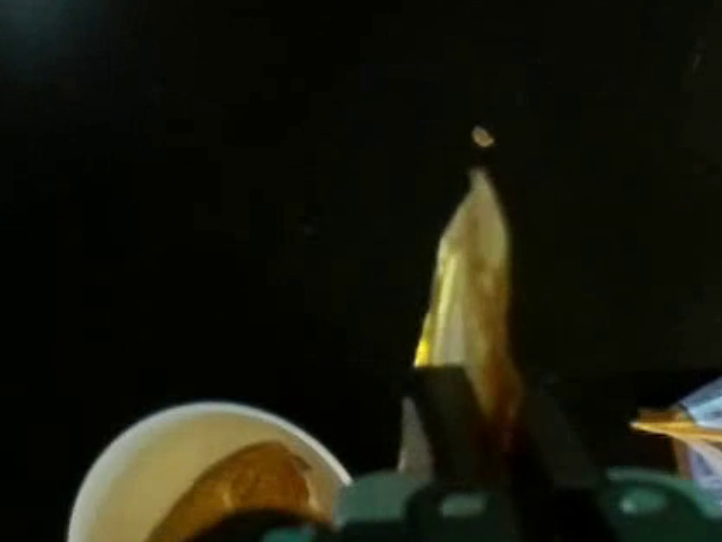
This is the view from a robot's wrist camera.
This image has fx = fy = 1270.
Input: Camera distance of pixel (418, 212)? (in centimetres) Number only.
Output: 48.0
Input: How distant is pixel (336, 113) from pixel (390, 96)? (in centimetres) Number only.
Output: 2.2
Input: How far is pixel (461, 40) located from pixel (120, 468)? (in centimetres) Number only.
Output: 20.0
